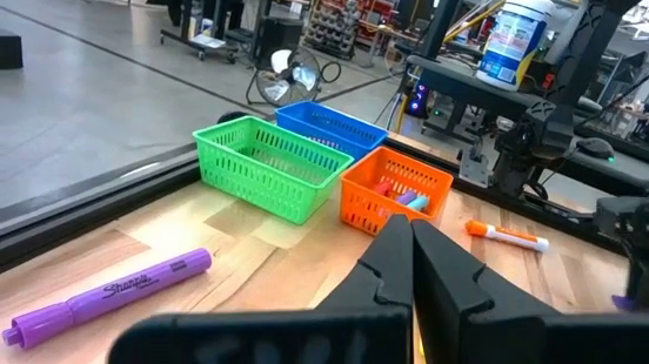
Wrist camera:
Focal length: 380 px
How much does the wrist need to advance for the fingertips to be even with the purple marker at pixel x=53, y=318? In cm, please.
7.9 cm

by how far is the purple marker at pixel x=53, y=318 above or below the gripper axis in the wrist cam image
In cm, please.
10.2 cm down

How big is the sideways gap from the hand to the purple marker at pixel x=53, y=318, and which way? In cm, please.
20.0 cm to the left

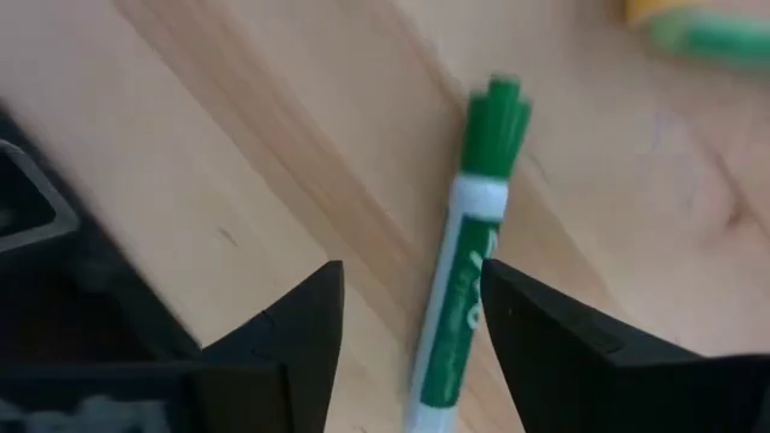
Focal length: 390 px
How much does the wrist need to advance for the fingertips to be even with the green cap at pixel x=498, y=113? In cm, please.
1.2 cm

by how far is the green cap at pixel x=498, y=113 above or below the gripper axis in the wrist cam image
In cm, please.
4.4 cm up

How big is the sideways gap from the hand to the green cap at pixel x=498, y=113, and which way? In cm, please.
2.1 cm to the right

